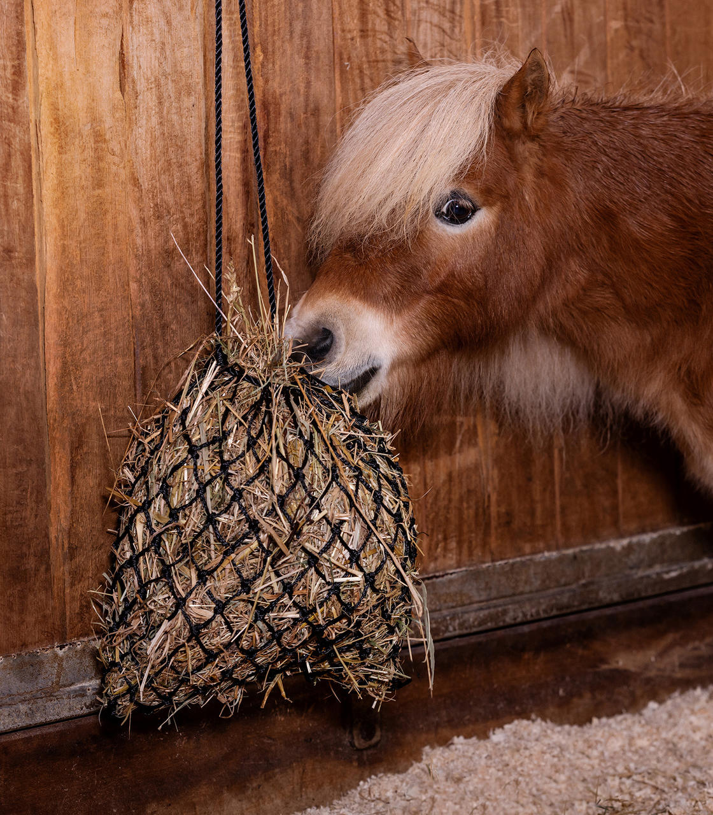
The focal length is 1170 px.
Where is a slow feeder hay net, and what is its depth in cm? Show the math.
Position in the image: (258, 538)
Edges: (232, 708), (277, 333)
Size in pixels = sqrt((277 - 232)^2 + (708 - 333)^2) = 378 px
Actual size ≈ 40.0 cm
Distance = focal length * actual size / size in pixels = 1170 * 40.0 / 378 = 123.8 cm
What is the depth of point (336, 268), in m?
1.400
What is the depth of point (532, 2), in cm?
164.9
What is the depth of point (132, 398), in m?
1.431
